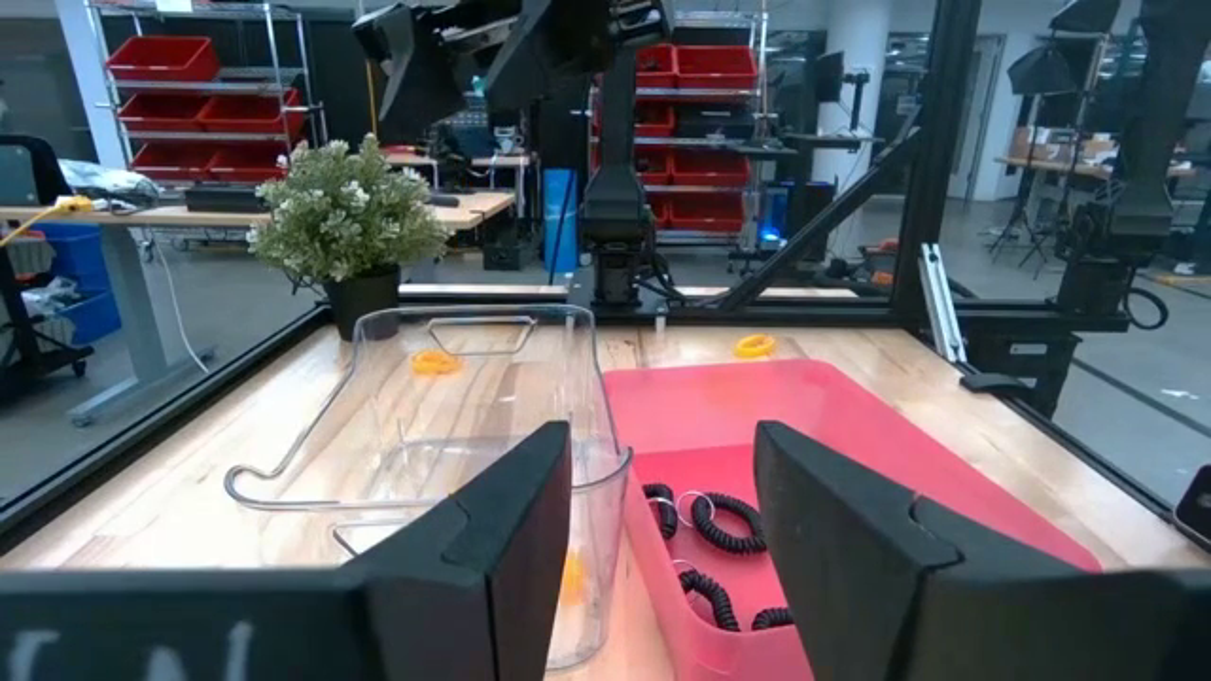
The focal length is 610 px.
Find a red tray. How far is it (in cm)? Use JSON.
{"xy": [154, 57], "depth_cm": 347.0}
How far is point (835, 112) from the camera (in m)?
3.551
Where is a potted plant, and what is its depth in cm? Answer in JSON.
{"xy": [351, 226], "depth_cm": 61.9}
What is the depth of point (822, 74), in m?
3.471
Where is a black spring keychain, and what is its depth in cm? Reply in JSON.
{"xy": [738, 545], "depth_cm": 36.2}
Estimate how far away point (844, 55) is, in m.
3.560
